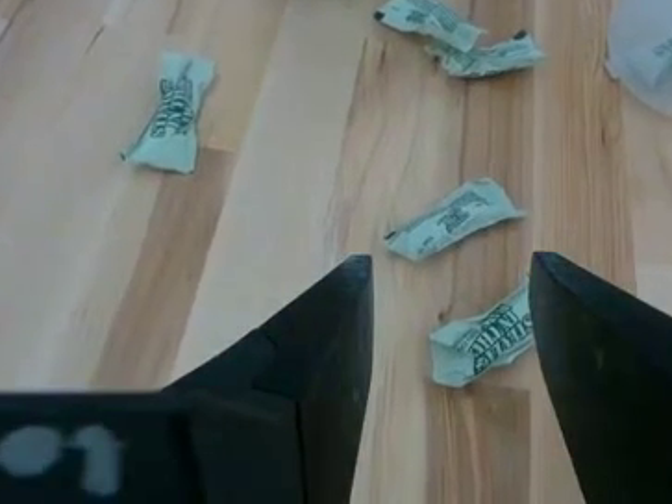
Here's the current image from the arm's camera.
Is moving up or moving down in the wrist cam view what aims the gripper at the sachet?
down
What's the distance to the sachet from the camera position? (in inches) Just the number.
8.7
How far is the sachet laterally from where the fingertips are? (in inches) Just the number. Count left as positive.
-0.7
